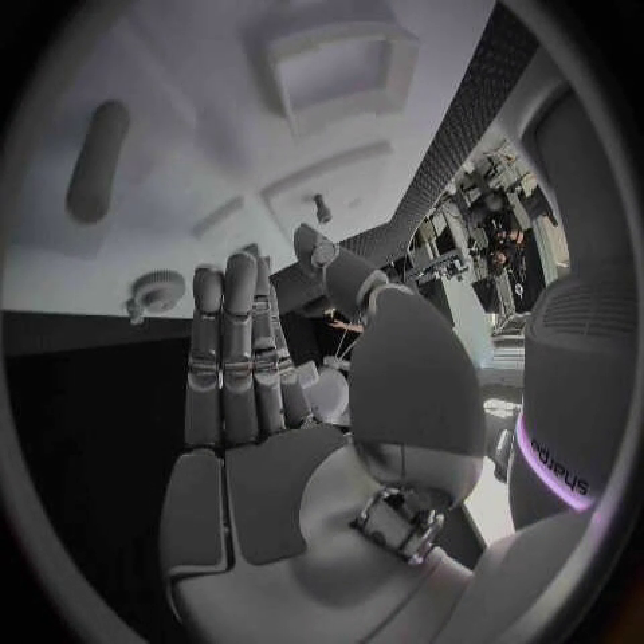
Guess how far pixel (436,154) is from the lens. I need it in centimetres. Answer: That's 13.9 centimetres.
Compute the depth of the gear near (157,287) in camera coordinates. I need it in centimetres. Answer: 13.8 centimetres, roughly.
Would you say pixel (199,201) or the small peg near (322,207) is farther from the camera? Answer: The small peg near (322,207), by depth.
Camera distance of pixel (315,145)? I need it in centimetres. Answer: Its depth is about 10.0 centimetres.
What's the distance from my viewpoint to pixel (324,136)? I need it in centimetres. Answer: Around 9.5 centimetres.
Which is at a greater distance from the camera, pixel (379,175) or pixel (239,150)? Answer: Pixel (379,175), by depth.
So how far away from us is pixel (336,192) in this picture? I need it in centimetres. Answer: 15.4 centimetres, roughly.
